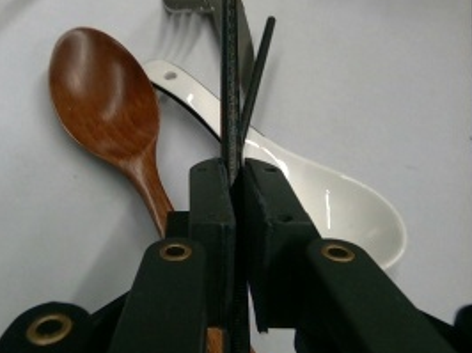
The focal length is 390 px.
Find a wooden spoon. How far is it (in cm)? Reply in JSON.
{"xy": [100, 86], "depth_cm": 16.3}
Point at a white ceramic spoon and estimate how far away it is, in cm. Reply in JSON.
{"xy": [354, 215], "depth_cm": 14.9}
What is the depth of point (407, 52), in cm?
22.6
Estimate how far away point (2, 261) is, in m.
0.135
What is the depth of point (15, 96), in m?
0.171
